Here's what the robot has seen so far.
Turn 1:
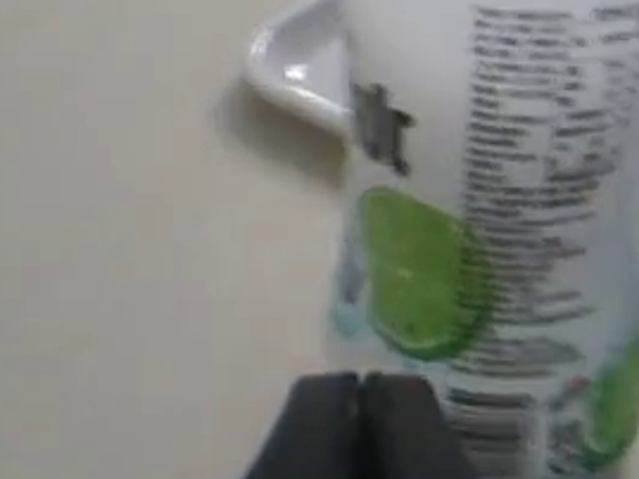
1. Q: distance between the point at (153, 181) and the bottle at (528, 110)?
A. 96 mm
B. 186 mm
B. 186 mm
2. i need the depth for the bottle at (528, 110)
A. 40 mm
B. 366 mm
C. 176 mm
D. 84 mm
C. 176 mm
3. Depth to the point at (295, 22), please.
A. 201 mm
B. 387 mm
B. 387 mm
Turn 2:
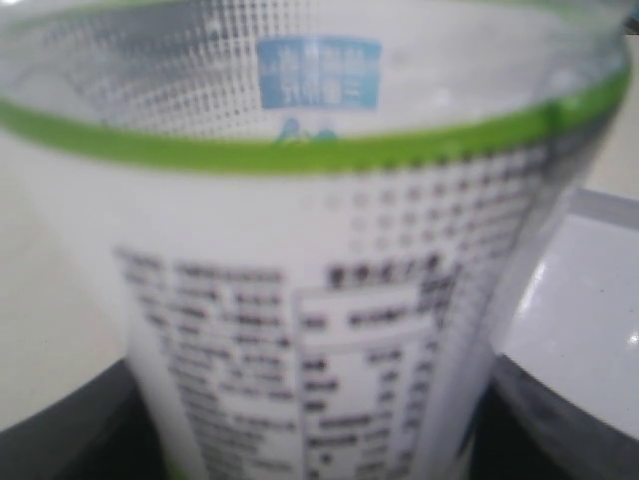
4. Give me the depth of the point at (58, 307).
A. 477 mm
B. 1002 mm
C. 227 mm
C. 227 mm
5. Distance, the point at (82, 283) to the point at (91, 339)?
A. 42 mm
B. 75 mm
A. 42 mm
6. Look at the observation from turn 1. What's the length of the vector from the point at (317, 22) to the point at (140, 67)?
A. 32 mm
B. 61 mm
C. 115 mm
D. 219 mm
B. 61 mm
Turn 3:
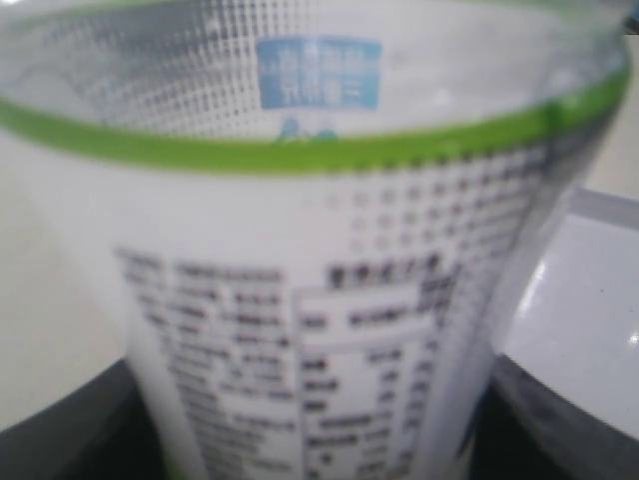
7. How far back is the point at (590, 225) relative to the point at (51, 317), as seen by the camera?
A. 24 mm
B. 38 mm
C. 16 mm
B. 38 mm
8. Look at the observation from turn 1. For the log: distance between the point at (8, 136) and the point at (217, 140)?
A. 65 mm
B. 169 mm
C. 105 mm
A. 65 mm
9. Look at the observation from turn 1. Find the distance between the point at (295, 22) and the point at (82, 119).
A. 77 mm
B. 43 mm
A. 77 mm
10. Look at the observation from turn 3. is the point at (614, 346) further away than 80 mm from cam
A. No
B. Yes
B. Yes
